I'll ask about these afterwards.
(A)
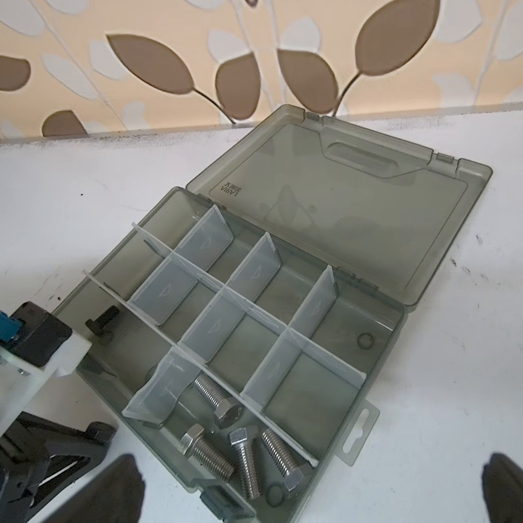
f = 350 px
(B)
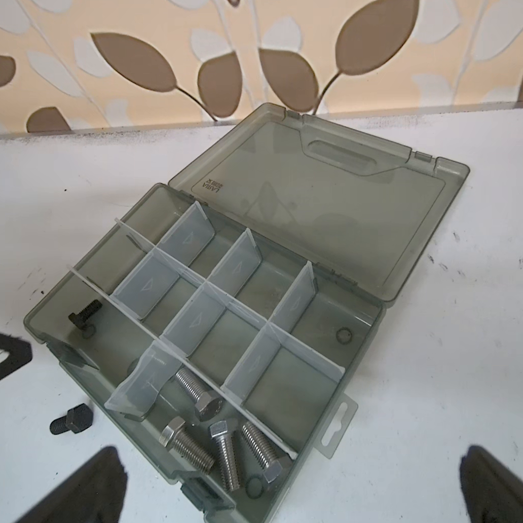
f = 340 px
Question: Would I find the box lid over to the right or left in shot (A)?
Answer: Right

